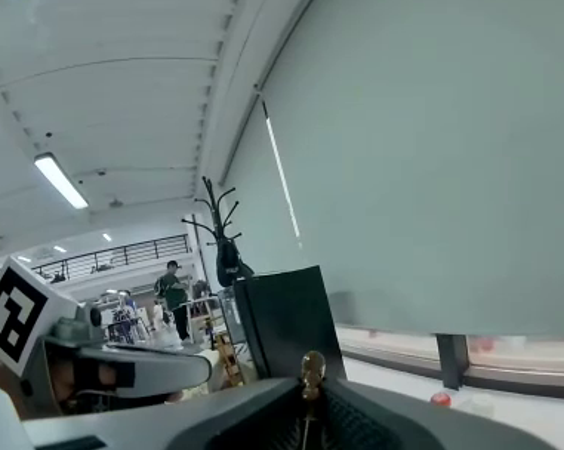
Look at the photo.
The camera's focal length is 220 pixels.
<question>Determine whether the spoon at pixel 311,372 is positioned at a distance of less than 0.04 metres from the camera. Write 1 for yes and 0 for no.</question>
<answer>0</answer>
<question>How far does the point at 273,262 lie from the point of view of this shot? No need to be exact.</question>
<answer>about 2.1 metres</answer>
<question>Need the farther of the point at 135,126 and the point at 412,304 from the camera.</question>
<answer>the point at 135,126</answer>
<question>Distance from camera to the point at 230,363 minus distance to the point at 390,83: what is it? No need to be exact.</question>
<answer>about 1.5 metres</answer>
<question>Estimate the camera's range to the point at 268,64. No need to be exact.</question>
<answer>about 1.7 metres</answer>
